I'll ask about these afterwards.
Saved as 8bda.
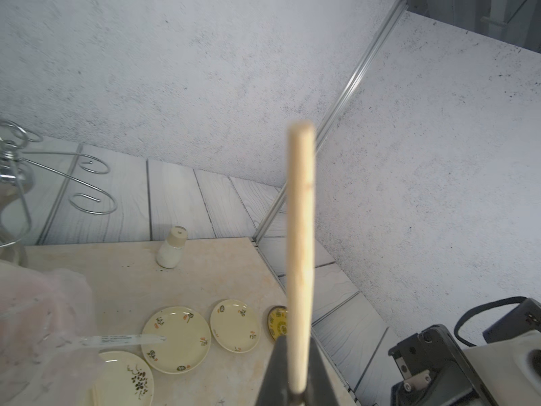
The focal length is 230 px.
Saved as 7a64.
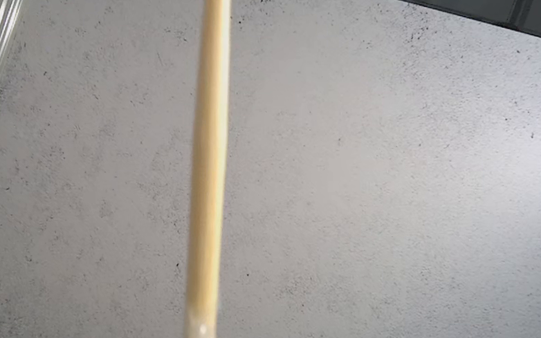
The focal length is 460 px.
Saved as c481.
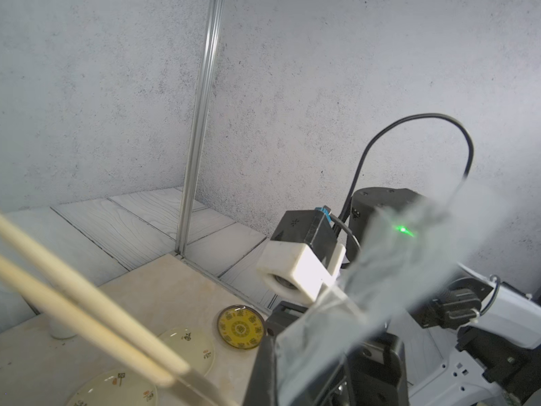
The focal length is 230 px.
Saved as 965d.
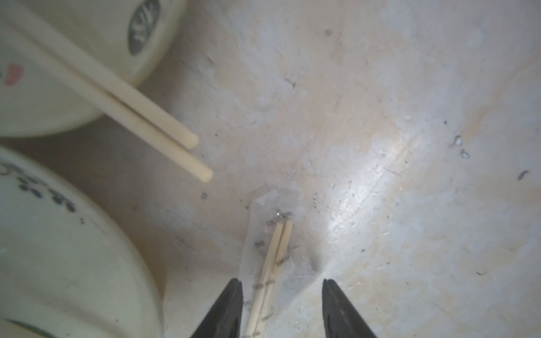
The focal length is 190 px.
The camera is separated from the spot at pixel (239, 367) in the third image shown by 0.55m.
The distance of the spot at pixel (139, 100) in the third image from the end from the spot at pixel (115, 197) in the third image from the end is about 0.15m.
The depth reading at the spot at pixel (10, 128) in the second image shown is 0.76m.
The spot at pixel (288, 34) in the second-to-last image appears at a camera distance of 0.63m.
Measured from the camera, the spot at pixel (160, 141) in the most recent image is 0.06m away.
